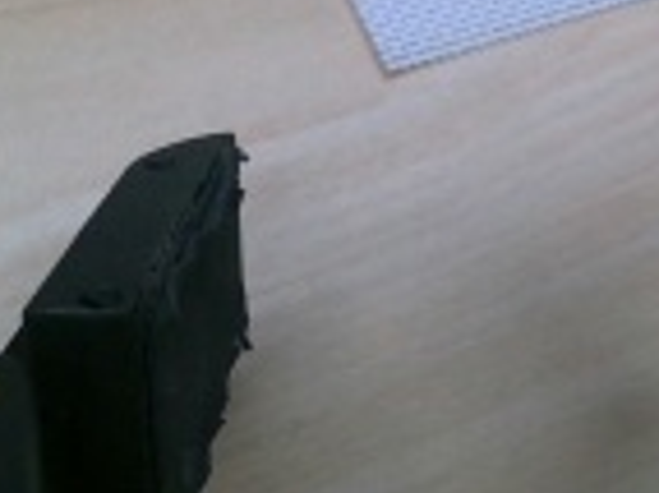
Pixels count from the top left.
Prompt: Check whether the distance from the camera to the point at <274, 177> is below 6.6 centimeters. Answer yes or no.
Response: no

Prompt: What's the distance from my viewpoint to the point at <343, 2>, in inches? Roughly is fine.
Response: The depth is 5 inches.

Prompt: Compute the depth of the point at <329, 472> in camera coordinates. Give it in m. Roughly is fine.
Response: 0.11 meters.

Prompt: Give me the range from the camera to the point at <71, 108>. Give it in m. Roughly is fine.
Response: 0.13 meters, roughly.

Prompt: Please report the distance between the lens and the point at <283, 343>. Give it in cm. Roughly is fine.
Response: The camera is 12 centimeters from the point at <283, 343>.

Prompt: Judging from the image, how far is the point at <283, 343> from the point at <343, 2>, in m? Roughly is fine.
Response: It's about 0.05 meters.

